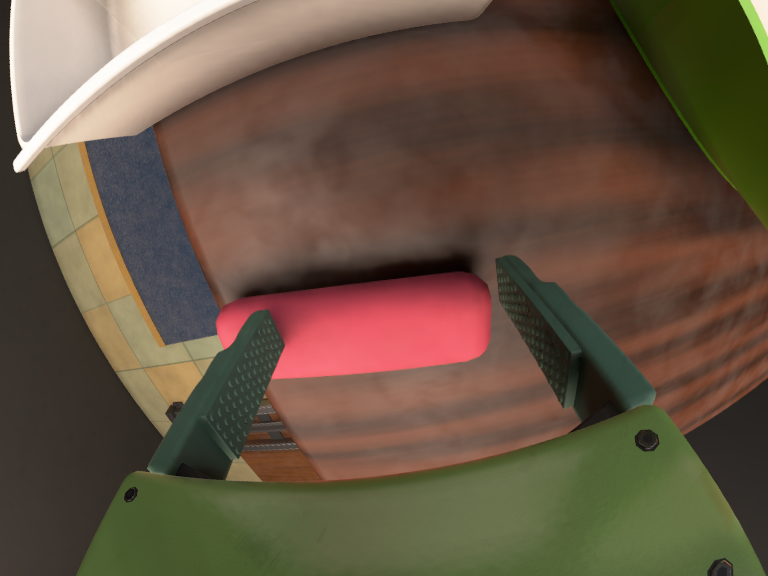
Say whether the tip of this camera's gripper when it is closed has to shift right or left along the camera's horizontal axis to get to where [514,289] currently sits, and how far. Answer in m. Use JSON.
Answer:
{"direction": "right", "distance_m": 0.048}

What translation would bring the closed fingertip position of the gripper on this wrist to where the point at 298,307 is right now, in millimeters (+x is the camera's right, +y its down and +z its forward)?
(-41, 1, 9)

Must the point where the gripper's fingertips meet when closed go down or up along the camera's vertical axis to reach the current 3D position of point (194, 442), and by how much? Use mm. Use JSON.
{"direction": "down", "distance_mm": 38}

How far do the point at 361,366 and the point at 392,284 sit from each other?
0.147ft

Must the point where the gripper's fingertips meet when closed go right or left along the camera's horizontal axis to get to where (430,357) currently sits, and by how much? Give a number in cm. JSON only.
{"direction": "right", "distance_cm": 2.4}

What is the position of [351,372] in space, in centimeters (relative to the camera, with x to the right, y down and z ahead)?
(-1.7, 4.4, 16.7)

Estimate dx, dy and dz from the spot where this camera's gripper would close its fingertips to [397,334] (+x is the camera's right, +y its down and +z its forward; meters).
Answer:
(0.007, 0.014, 0.008)

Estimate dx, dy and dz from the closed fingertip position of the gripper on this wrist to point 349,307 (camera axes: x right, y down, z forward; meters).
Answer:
(-0.016, 0.001, 0.006)

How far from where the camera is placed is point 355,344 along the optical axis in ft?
0.514

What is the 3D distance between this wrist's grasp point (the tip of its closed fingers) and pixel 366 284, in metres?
0.020

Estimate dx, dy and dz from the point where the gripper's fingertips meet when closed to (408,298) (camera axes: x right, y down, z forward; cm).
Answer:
(1.2, -0.3, 0.5)

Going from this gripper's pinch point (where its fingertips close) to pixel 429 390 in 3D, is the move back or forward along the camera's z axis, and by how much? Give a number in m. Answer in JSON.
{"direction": "forward", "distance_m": 0.063}

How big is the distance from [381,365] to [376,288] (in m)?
0.040

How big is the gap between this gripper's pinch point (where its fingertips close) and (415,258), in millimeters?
37

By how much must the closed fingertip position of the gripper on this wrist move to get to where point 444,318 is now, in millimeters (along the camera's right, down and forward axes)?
(29, 6, 4)

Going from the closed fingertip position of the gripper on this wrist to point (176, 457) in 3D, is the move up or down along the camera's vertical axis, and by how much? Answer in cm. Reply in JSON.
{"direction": "down", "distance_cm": 3.9}

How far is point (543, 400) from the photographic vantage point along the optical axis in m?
0.216

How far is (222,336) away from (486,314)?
0.136 m

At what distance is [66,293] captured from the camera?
0.940m

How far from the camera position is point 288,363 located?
162 mm
